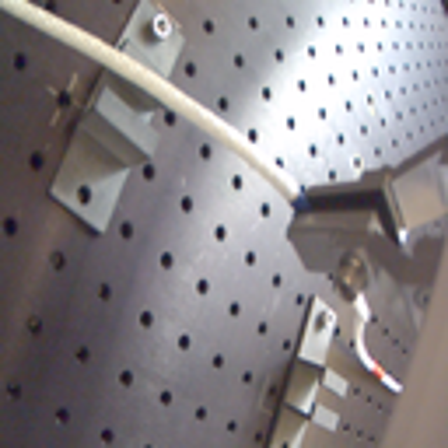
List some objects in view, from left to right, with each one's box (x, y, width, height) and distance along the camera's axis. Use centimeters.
gray metal bracket: [49, 0, 137, 231], 14.6 cm
metal screw: [150, 14, 22, 28], 17.5 cm
gray metal bracket: [270, 298, 70, 150], 24.0 cm

